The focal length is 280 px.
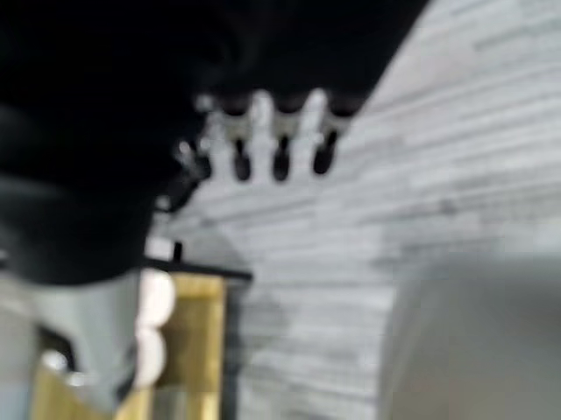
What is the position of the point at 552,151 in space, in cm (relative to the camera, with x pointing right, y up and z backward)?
(49.4, 12.4, -47.3)

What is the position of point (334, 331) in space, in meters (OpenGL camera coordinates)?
(0.143, -0.231, -0.591)

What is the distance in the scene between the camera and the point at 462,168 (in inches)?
21.37

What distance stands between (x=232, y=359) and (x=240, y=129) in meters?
0.687

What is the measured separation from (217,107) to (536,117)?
65.4cm

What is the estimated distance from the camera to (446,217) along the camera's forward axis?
0.536 m

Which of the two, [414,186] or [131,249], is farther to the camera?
[414,186]

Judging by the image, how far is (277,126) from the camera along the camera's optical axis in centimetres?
14.0

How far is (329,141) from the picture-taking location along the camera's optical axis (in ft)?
0.473

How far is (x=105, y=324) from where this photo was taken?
12.1 centimetres

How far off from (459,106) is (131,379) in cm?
71.7

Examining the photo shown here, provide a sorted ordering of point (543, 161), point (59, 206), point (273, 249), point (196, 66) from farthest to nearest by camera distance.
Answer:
point (273, 249) → point (543, 161) → point (59, 206) → point (196, 66)

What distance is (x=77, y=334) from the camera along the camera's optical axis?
11.7cm

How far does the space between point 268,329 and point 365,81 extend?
0.656 meters

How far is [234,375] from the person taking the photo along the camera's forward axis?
683 mm

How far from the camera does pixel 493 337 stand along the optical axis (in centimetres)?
16.8

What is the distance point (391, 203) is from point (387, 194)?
0.072ft

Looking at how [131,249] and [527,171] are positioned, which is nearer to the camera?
[131,249]

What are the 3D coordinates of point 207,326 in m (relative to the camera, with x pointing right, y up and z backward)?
(-0.137, -0.236, -0.632)

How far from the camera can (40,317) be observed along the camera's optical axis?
0.348ft

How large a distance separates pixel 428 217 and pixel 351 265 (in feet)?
0.593

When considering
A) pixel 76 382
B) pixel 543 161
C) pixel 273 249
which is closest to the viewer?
pixel 76 382

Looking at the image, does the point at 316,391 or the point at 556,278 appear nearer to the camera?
the point at 556,278
